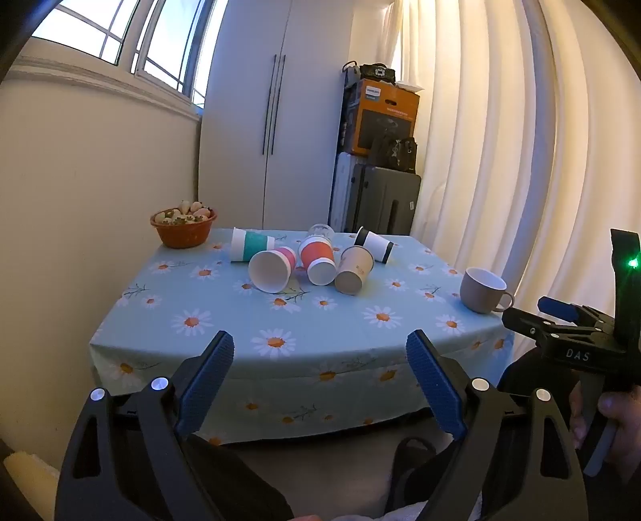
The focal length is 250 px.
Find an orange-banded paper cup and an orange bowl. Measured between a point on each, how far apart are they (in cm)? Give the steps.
Orange-banded paper cup: at (317, 254), depth ≈ 46.9 cm
Orange bowl: at (174, 236), depth ≈ 50.6 cm
Gap in the image plane ≈ 34.0 cm
Depth gap = 50.6 - 46.9 = 3.7 cm
Straight-line distance = sqrt(gap in the image plane^2 + depth gap^2) = sqrt(34.0^2 + 3.7^2) = 34.2 cm
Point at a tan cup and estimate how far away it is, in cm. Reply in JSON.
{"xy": [481, 290], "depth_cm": 40.2}
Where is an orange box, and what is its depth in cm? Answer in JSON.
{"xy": [379, 107], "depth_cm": 132.3}
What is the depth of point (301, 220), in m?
1.88
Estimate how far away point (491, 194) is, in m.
0.91
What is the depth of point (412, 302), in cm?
45.1
